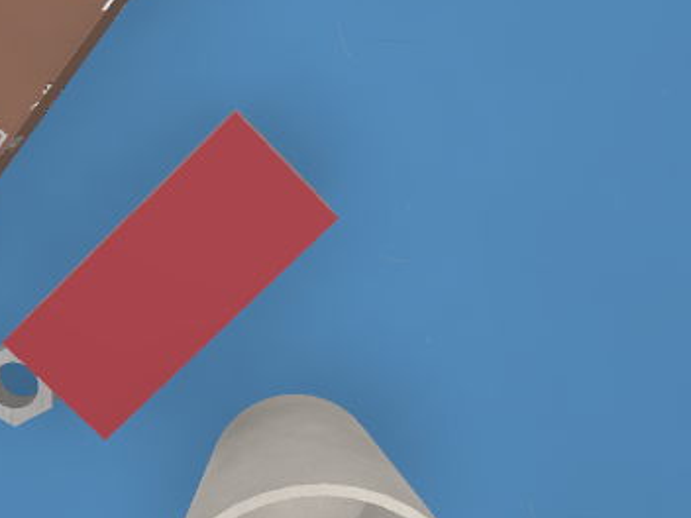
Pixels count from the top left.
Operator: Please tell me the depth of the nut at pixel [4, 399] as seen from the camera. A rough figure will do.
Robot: 13 inches
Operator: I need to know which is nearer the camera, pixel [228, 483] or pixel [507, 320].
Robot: Pixel [228, 483]
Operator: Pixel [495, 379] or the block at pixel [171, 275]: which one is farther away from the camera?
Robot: Pixel [495, 379]
